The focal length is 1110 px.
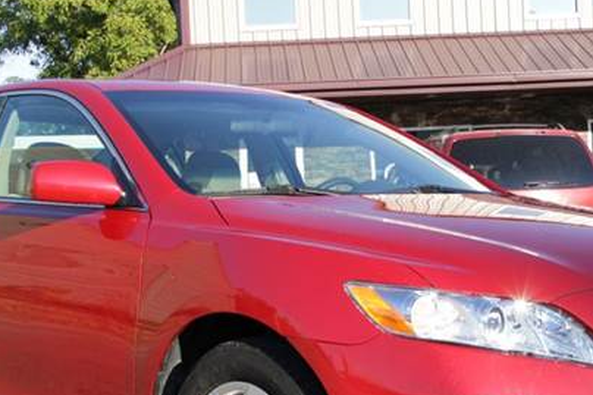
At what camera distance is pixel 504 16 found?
1956 cm

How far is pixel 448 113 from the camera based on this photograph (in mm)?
19191

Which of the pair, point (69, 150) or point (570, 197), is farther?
point (570, 197)

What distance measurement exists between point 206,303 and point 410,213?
713mm

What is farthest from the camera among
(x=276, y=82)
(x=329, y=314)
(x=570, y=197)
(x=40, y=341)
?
(x=276, y=82)

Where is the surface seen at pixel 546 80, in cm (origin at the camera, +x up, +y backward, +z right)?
(188, -1796, 402)

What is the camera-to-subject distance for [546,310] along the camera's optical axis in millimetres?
2905

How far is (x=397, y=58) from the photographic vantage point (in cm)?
1863

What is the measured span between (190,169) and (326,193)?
49cm

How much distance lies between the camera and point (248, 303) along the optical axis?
323cm

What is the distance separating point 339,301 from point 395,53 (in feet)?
52.7

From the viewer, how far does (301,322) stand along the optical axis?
309 centimetres

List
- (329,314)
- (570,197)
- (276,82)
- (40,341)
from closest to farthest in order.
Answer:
1. (329,314)
2. (40,341)
3. (570,197)
4. (276,82)

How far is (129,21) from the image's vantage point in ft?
143

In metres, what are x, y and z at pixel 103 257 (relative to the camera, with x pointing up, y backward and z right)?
(-0.20, -3.76, -0.65)

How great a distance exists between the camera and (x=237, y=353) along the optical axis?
10.8ft

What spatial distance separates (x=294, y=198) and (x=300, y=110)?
1.03 m

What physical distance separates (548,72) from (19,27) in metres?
35.2

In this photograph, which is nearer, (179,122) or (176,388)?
(176,388)

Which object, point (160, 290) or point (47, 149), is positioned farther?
point (47, 149)

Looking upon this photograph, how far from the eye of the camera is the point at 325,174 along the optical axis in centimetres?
420

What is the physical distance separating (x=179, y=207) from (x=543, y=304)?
1286 millimetres

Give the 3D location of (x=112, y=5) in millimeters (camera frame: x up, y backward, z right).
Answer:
(7674, -45173, -7366)
